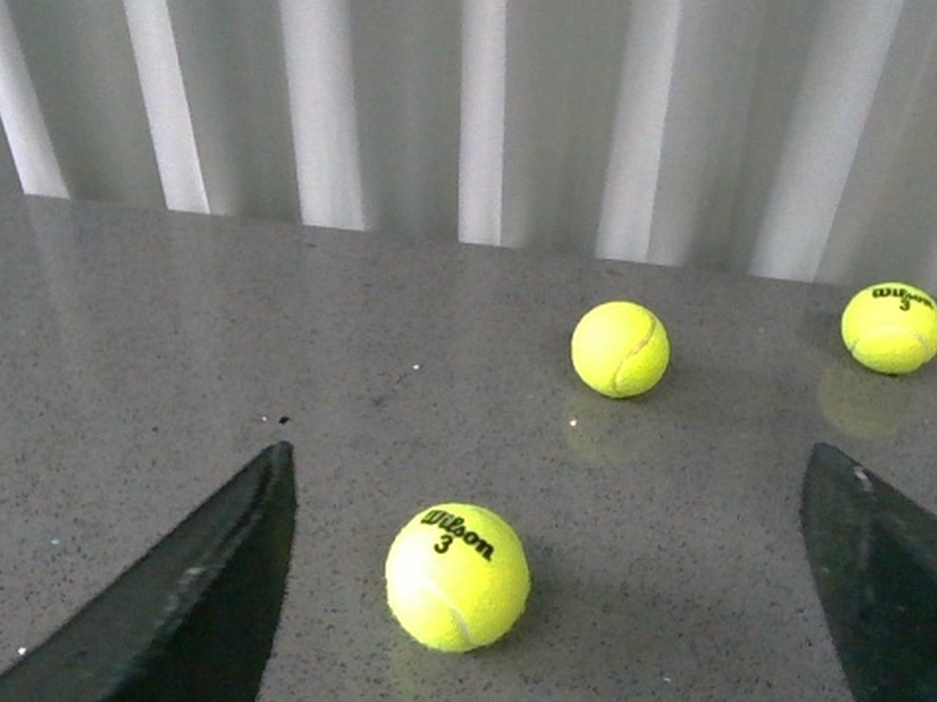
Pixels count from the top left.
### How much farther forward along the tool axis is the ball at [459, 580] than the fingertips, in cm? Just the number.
16.6

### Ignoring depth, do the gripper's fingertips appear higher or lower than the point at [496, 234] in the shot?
lower

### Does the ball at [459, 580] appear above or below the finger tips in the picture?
below

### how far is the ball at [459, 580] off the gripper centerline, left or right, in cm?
left by 1.3

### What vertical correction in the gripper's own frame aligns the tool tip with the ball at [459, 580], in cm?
down by 20.9

